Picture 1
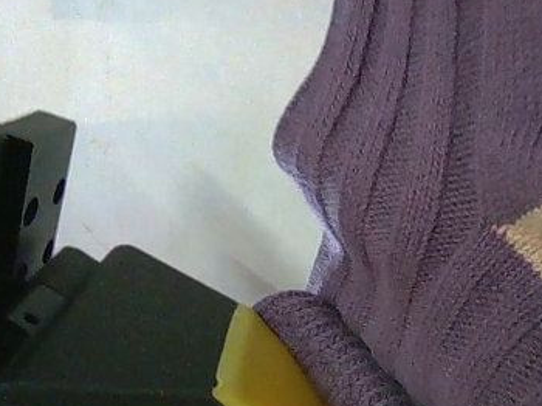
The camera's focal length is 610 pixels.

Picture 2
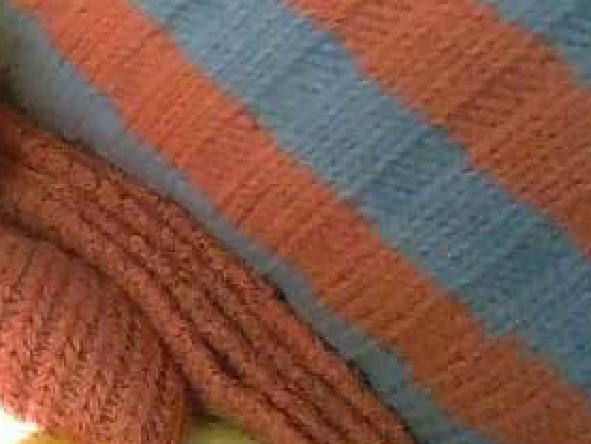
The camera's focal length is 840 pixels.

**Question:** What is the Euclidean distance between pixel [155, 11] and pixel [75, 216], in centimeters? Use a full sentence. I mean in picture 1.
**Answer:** The distance separating pixel [155, 11] and pixel [75, 216] is roughly 15.1 centimeters.

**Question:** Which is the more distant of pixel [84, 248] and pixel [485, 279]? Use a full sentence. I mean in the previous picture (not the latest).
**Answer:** Of pixel [84, 248] and pixel [485, 279], the one farther from the camera is pixel [84, 248].

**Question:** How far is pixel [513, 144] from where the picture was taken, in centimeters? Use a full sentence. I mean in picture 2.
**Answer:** Along the camera's viewing axis, pixel [513, 144] is 7.5 centimeters out.

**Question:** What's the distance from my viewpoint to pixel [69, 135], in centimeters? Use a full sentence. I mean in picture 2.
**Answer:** Measured from the camera, pixel [69, 135] is 9.2 centimeters away.

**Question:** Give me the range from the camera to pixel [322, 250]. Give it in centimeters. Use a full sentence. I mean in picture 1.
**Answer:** By my estimate, pixel [322, 250] is 14.4 centimeters from the camera.

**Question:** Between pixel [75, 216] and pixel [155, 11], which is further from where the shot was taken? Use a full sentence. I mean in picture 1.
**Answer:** Comparing pixel [75, 216] and pixel [155, 11], the more distant object is pixel [75, 216].

